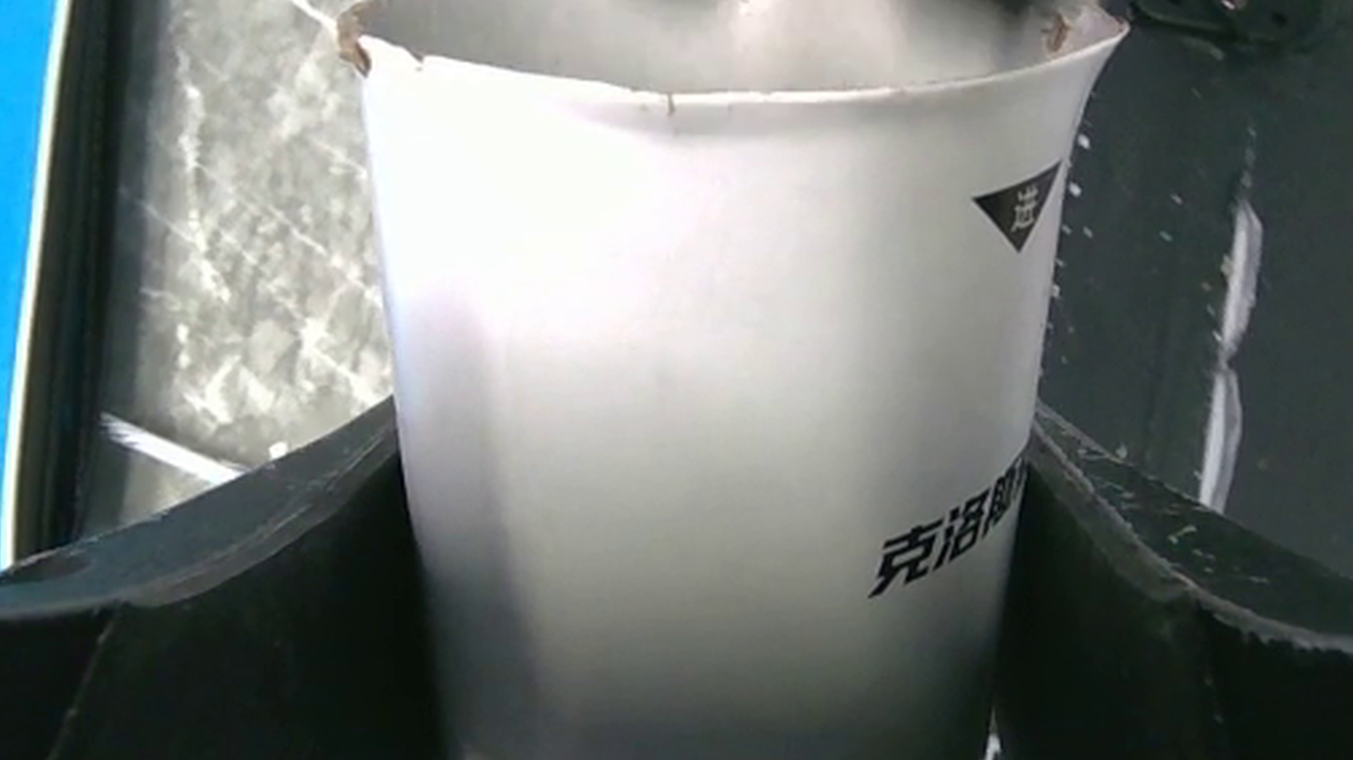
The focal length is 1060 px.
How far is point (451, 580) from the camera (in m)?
0.092
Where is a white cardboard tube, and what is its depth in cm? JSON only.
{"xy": [718, 241], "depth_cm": 7.0}
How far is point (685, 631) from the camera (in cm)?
8.3
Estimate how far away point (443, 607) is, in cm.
9.5
